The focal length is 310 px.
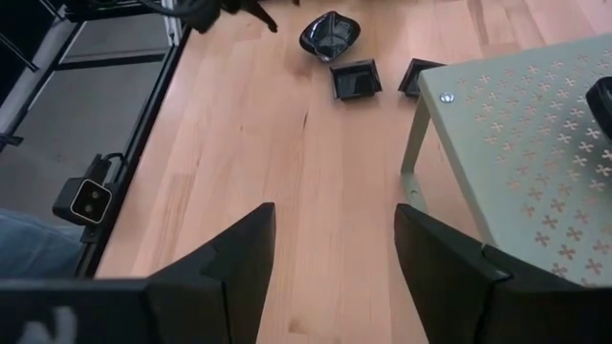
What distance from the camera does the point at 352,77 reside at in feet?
1.41

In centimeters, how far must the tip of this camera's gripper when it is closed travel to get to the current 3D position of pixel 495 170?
12.2

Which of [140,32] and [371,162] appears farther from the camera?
[140,32]

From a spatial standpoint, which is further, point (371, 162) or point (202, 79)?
point (202, 79)

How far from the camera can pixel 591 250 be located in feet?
0.49

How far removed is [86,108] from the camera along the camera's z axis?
5.533 ft

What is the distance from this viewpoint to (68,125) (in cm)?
164.1

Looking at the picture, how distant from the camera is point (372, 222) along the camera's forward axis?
32.9cm

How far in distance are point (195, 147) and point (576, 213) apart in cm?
39.5

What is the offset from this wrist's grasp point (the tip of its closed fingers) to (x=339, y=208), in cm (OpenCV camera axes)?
(2.8, 2.4, 23.4)

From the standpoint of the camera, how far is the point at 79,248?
1.211 feet

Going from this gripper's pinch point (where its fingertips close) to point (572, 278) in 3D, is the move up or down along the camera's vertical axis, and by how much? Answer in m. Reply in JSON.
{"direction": "down", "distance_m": 0.033}

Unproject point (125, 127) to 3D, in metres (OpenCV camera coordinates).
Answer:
(-0.887, -0.211, 1.519)

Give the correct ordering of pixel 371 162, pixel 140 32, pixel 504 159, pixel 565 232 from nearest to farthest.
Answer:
pixel 565 232, pixel 504 159, pixel 371 162, pixel 140 32

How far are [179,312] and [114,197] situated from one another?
1.358 feet

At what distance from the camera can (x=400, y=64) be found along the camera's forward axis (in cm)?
43.6

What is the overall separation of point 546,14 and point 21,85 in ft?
8.35

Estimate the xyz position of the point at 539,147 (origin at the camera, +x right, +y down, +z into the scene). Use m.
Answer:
(0.138, -0.013, 0.180)

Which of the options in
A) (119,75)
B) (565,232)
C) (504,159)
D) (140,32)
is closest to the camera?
(565,232)

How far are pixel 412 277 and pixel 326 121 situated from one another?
1.077ft

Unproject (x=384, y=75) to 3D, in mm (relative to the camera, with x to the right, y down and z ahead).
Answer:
(111, -133, 430)

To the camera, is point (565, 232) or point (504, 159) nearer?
point (565, 232)

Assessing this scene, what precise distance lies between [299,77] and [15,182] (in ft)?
5.78

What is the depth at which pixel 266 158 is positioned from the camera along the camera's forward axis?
39.3 cm

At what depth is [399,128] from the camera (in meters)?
0.38

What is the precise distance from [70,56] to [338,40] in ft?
7.39

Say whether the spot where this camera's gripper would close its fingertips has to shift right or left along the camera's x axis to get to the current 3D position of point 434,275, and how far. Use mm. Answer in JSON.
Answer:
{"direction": "right", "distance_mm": 23}
